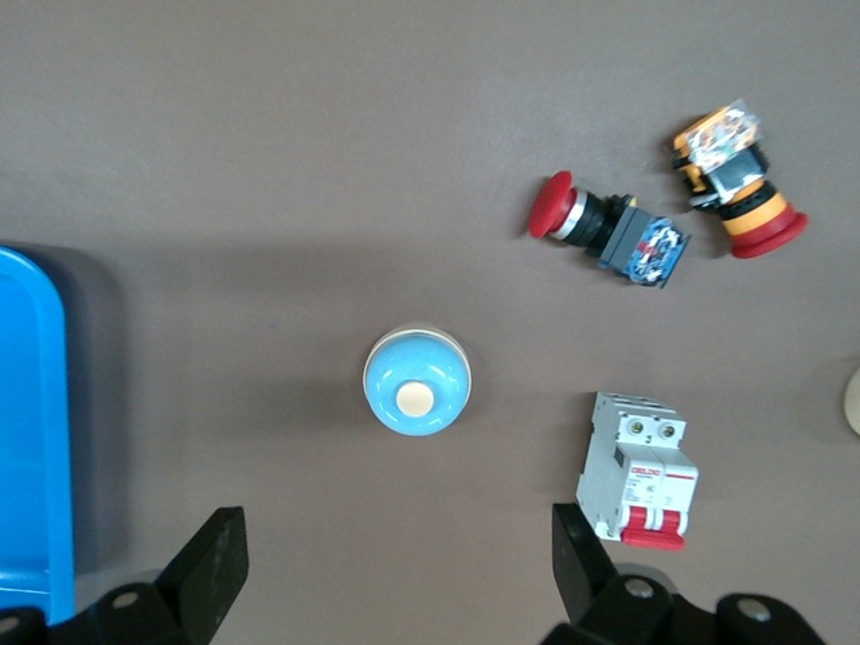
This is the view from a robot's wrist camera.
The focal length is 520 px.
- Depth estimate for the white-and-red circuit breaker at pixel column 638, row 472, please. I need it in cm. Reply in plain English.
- The depth of the white-and-red circuit breaker at pixel column 638, row 472 is 26.3 centimeters.
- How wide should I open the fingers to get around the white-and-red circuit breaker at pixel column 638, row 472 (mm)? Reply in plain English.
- A gripper closing on the white-and-red circuit breaker at pixel column 638, row 472 needs an opening of about 66 millimeters.
